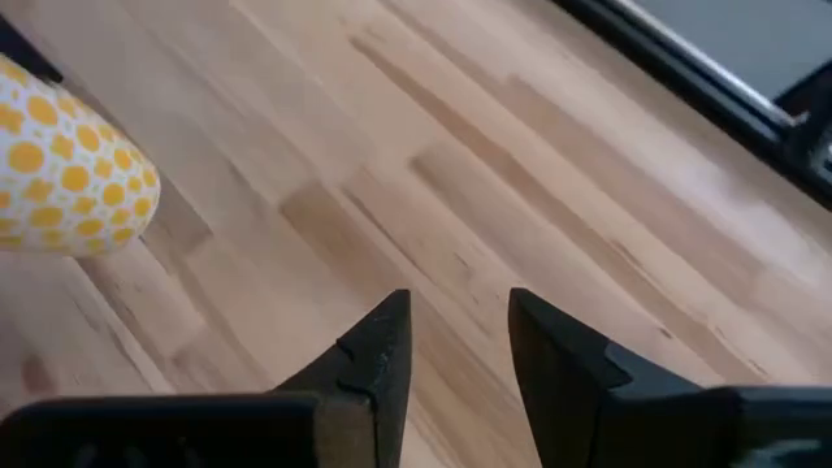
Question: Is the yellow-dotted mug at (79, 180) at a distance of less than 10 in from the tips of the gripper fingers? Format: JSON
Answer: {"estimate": true}

